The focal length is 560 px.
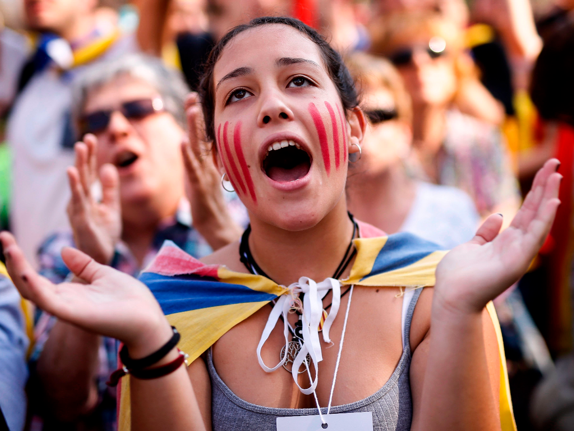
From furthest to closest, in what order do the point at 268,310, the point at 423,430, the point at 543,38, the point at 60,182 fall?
the point at 543,38 → the point at 60,182 → the point at 268,310 → the point at 423,430

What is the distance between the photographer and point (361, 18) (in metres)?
7.00

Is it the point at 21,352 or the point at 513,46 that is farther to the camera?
the point at 513,46

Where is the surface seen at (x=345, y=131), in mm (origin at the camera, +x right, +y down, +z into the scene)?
(195, -278, 1859)

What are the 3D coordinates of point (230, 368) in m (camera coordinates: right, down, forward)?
(-0.18, 0.48, 1.74)

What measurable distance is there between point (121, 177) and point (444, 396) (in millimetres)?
2037

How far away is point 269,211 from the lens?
1730 millimetres

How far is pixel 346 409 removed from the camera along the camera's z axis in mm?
1610

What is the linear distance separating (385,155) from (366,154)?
40cm

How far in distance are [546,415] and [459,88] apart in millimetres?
2700

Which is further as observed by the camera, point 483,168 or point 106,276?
point 483,168

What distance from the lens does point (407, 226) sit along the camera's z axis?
127 inches

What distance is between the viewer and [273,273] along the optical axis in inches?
75.1

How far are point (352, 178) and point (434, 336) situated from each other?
1.12 meters

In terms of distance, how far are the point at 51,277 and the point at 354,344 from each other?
159 centimetres

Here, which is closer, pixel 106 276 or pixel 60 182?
pixel 106 276

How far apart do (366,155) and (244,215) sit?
29.9 inches

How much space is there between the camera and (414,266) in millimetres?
1887

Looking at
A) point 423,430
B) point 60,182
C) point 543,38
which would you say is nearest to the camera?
point 423,430

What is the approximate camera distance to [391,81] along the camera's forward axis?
11.1 feet

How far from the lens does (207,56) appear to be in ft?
7.19

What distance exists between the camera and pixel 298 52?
181cm

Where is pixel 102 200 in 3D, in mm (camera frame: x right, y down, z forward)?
(-849, -67, 2568)
